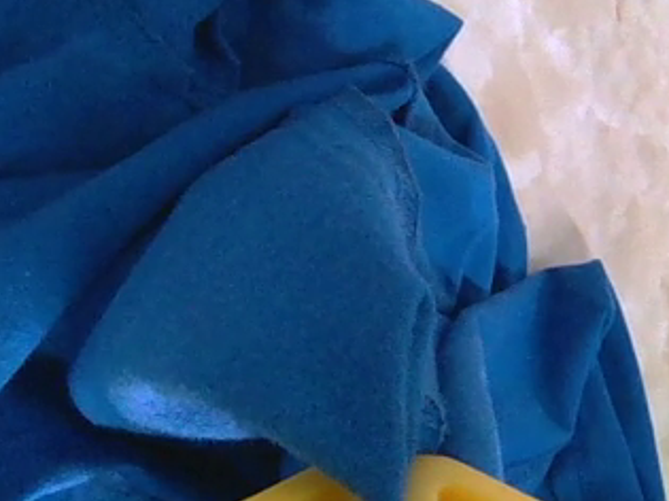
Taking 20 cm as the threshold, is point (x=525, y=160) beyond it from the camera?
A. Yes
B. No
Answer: A
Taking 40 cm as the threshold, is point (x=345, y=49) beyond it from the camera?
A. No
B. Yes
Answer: A
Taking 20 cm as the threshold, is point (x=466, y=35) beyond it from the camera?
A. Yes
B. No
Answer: A
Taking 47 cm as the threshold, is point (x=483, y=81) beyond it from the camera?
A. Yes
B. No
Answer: B
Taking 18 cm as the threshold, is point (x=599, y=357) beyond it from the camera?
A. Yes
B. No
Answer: A
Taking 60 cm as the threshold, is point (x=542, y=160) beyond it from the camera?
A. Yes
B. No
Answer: B
